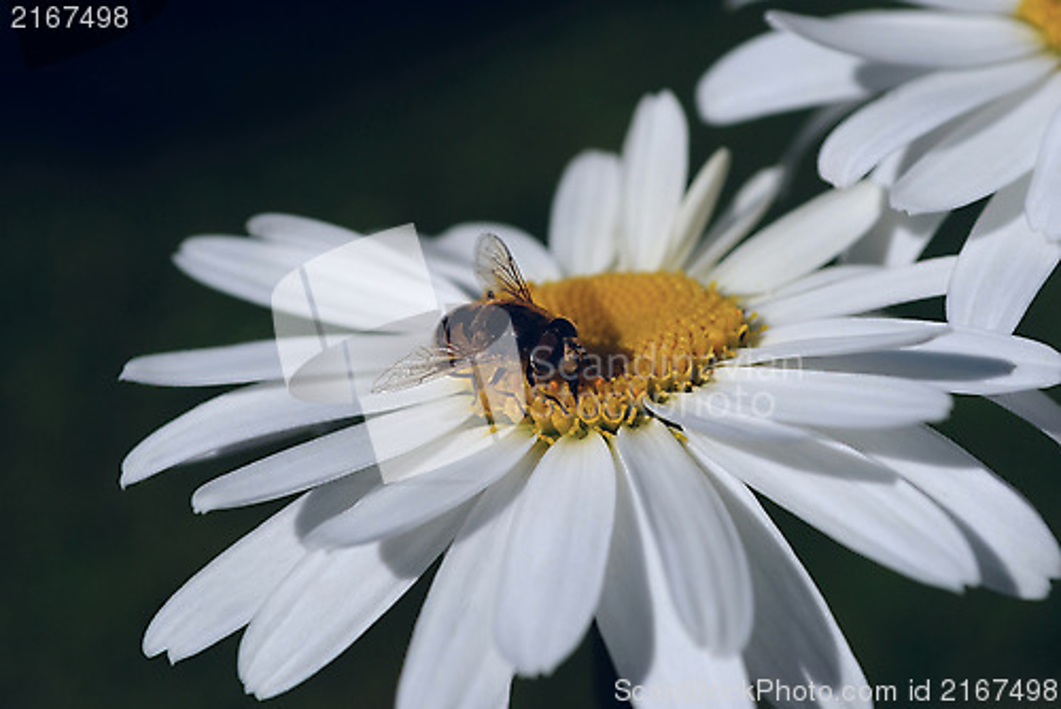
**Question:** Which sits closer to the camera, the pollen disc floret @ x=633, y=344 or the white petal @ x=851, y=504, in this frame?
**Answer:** Looks like the white petal.

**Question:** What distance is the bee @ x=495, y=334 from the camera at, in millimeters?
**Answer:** Close to 145 mm.

